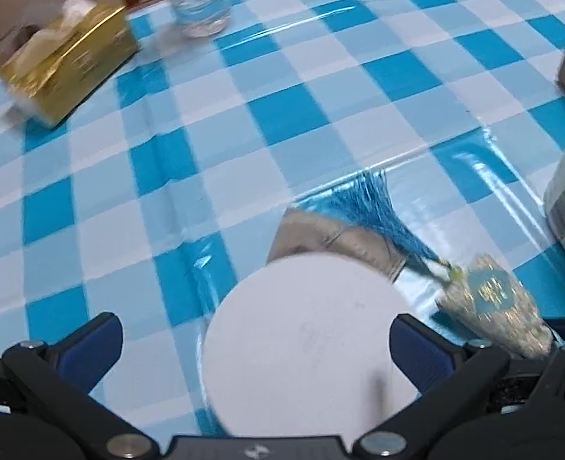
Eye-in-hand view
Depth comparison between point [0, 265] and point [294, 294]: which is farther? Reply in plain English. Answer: Of point [0, 265] and point [294, 294], the one with the larger depth is point [0, 265].
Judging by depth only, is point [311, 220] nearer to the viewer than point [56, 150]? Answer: Yes
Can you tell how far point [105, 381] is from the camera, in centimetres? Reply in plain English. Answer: Point [105, 381] is at a depth of 25.3 centimeters.
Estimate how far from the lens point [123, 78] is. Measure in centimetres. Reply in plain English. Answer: The depth of point [123, 78] is 40.7 centimeters.
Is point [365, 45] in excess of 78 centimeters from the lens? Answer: No
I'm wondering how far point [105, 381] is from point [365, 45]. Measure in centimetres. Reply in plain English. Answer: The estimated distance from point [105, 381] to point [365, 45] is 36.5 centimeters.
